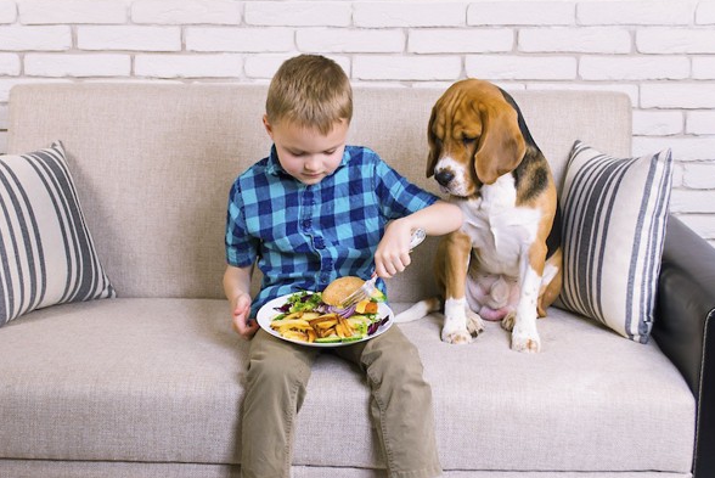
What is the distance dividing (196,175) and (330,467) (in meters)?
1.02

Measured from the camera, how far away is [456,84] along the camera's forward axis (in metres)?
2.12

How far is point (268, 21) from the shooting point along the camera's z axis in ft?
9.20

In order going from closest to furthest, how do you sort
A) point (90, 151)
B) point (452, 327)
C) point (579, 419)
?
point (579, 419)
point (452, 327)
point (90, 151)

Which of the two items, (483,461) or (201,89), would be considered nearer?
(483,461)

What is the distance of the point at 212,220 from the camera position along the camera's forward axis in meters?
2.46

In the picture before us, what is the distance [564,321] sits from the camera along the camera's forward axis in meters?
2.27

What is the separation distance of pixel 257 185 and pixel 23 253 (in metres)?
0.64

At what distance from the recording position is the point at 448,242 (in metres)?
2.22

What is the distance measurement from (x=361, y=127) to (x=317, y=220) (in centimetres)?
49

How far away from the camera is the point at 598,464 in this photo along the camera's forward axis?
5.98 ft

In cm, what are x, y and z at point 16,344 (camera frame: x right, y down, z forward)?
(-81, 25, 200)

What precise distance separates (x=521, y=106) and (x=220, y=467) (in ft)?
4.40

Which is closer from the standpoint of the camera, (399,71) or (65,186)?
(65,186)

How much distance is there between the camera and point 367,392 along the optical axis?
1.83 meters

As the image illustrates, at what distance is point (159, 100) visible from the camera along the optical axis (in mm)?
2525

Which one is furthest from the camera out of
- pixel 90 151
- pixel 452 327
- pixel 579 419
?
pixel 90 151

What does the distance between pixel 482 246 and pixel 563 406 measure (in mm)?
566

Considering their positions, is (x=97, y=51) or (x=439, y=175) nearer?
(x=439, y=175)

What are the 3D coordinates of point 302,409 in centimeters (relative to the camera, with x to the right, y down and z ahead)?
(-12, 36, 181)

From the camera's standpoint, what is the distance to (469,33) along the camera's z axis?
2806 millimetres

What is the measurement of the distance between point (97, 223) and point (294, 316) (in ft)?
2.83

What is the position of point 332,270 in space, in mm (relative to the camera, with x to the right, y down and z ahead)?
(-62, 78, 2110)
